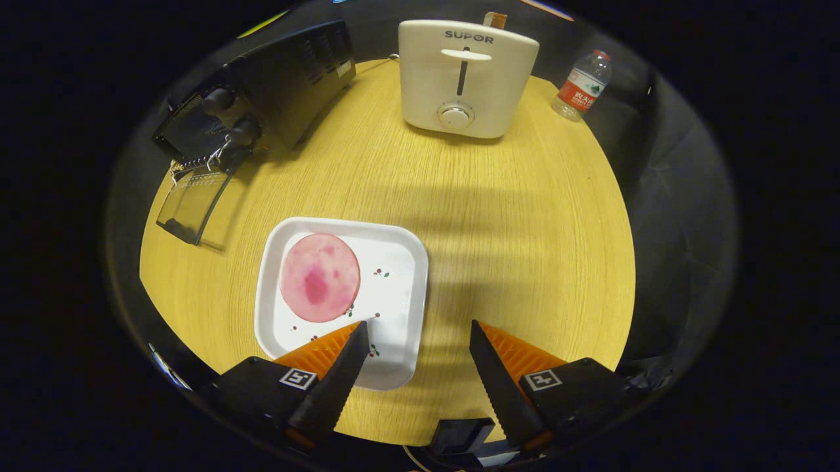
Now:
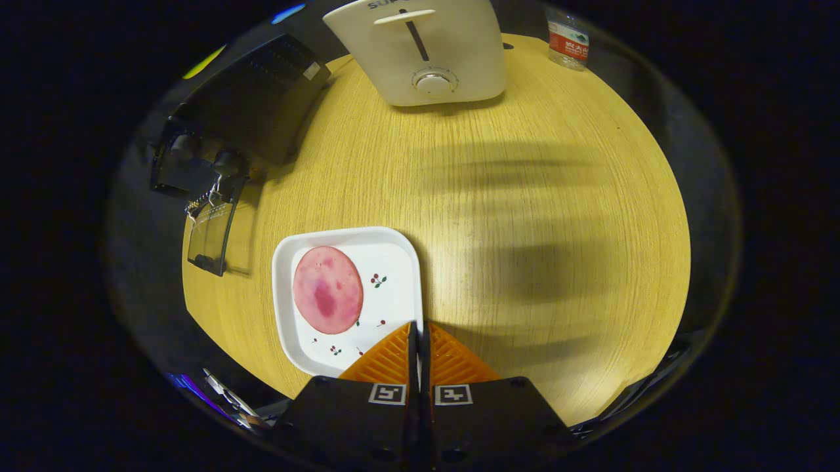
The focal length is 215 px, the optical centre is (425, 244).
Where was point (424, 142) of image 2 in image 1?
[429, 164]
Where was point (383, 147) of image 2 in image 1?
[393, 159]
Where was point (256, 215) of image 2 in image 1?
[246, 193]
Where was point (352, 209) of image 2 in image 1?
[354, 207]
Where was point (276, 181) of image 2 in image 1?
[276, 164]
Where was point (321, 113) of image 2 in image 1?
[337, 112]
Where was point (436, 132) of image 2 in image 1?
[440, 157]
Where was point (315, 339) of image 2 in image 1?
[294, 327]
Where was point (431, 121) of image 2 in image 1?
[438, 147]
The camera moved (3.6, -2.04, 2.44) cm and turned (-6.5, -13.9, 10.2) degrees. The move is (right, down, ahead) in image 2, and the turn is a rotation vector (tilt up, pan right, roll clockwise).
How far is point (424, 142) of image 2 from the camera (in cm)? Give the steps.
In image 1: (429, 164)
Lens distortion: too large to triangulate
Depth by eye ≈ 17.4 cm
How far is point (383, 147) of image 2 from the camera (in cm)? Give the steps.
In image 1: (393, 159)
Lens distortion: too large to triangulate
Depth by eye ≈ 18.6 cm
